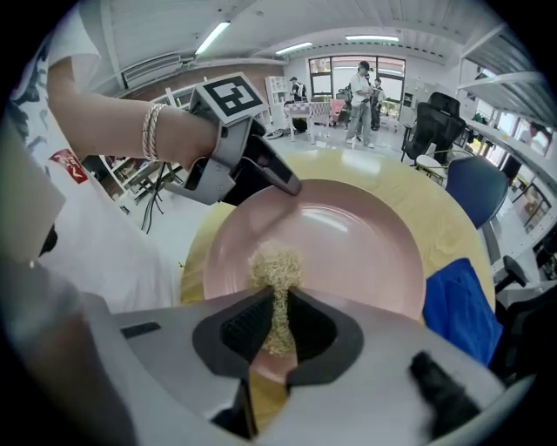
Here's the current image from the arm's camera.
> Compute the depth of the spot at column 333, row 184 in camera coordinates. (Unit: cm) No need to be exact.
18 centimeters.
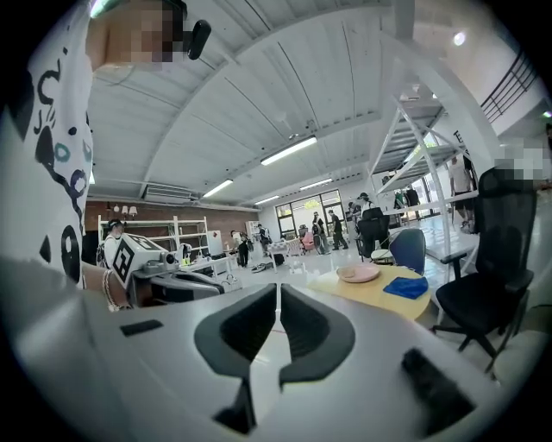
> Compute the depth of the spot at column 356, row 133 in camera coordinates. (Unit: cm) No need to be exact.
242 centimeters.
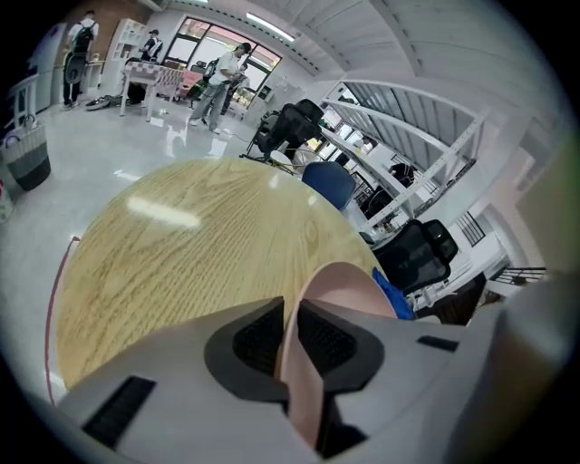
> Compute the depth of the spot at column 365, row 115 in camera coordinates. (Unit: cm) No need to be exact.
111 centimeters.
